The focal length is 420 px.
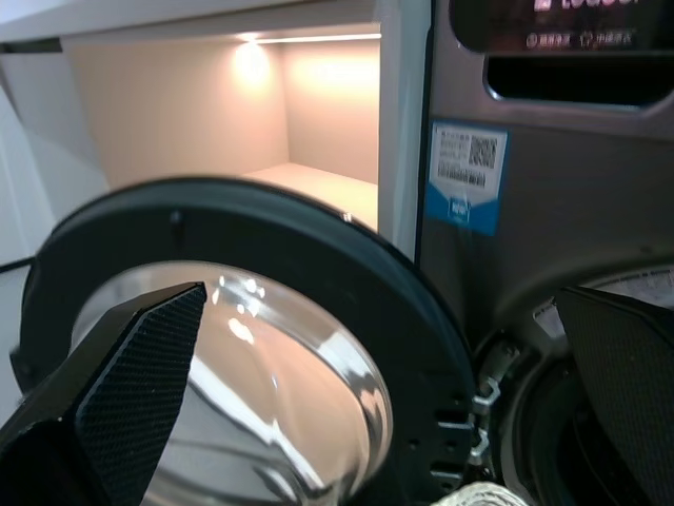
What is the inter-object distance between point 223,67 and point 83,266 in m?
0.781

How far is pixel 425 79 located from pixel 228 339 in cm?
23.0

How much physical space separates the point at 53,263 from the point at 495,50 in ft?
1.154

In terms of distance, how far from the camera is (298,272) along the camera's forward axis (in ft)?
0.953

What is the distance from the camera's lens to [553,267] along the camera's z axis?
27.6 cm

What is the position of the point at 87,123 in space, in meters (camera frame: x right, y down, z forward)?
(-0.487, -0.265, 0.800)

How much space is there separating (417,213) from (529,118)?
0.110 m

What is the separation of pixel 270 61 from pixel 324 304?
917 millimetres

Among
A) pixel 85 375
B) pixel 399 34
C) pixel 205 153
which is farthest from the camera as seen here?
pixel 205 153

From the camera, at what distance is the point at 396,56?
0.274m

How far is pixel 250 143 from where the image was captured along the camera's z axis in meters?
1.082

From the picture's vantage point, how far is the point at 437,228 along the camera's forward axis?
0.328m

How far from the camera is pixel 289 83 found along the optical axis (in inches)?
42.92

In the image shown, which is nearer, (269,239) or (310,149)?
(269,239)

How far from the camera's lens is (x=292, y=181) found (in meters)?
1.076

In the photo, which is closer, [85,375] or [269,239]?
[85,375]

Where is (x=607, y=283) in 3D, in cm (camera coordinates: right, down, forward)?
(17.1, 1.6, 25.6)

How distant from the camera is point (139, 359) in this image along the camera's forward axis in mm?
78

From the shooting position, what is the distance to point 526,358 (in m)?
0.332

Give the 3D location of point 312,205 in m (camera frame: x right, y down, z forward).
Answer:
(-0.017, -0.038, 0.297)

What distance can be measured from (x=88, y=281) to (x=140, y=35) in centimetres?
36.6

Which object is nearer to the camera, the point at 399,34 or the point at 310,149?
the point at 399,34

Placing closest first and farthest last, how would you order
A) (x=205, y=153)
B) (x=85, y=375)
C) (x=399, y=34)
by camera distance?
(x=85, y=375) → (x=399, y=34) → (x=205, y=153)
